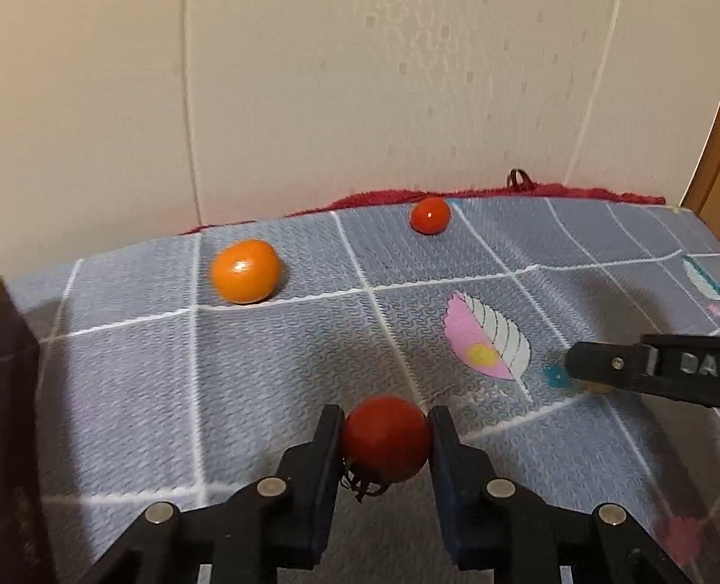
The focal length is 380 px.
Checking: how far is pixel <554, 291> from my camera right now?
A: 5 in B: 9 in
B
From where this photo was taken, how far away is pixel <254, 24>?
A: 15 in B: 8 in
B
Let me know the depth of pixel <180, 101>.
A: 9 in B: 4 in C: 6 in
A
Depth estimate for pixel <471, 316>, please.
A: 67 in B: 9 in C: 17 in D: 34 in
B
Between pixel <254, 24> and pixel <480, 260>, how far is it?
A: 5 in B: 18 in C: 9 in D: 35 in
C
